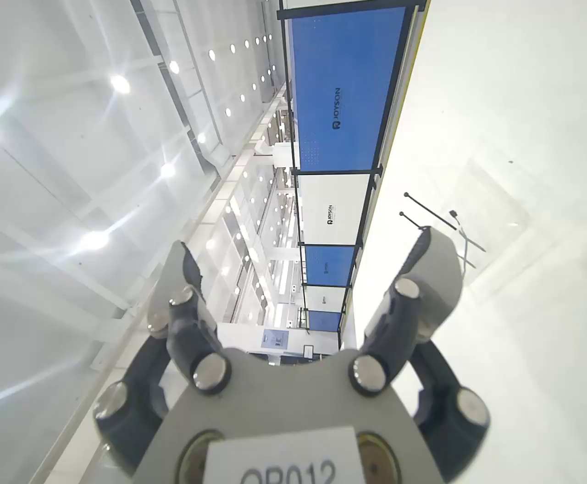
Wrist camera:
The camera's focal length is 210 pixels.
- range to point 130,257 (m): 2.7
- measured distance point 130,257 to point 74,88 (m): 2.0
- which nearer point 91,130 vs point 216,153: point 91,130
- distance from camera to point 74,88 (m): 2.2
- point 73,84 z distance from camera (m): 2.2
- measured depth of point 142,267 (m): 2.8
